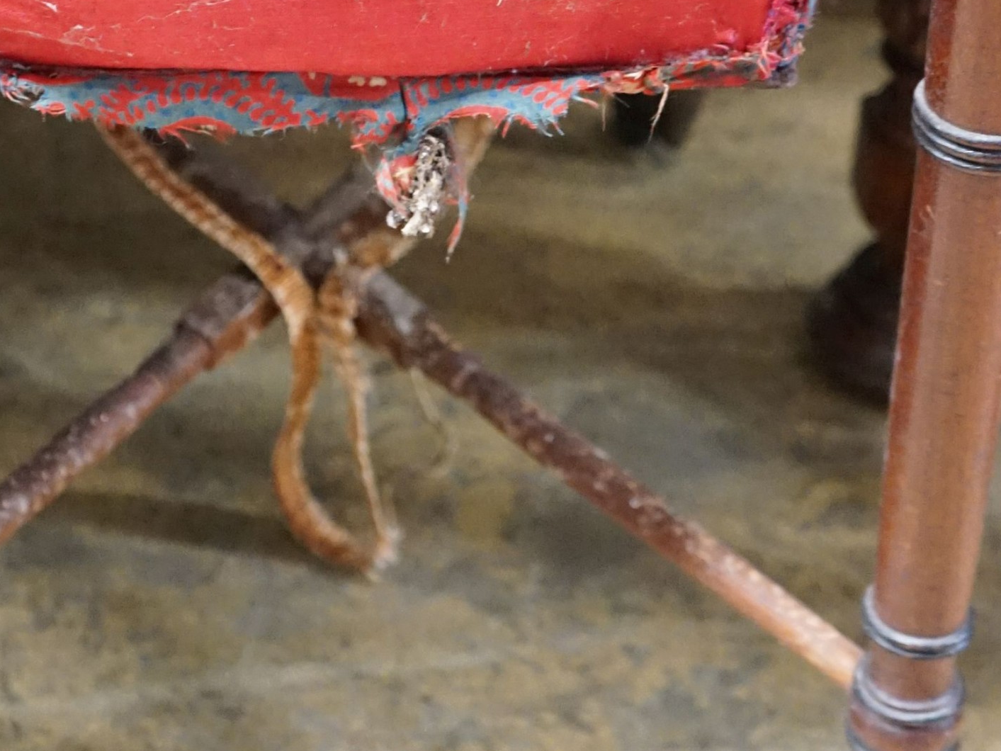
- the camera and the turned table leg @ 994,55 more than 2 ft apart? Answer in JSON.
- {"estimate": true}
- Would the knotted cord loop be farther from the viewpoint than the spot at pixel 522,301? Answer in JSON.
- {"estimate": false}
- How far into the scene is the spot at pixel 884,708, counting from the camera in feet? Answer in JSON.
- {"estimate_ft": 3.9}
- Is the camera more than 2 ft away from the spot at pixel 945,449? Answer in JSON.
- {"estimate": true}
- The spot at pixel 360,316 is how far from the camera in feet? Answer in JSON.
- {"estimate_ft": 4.4}
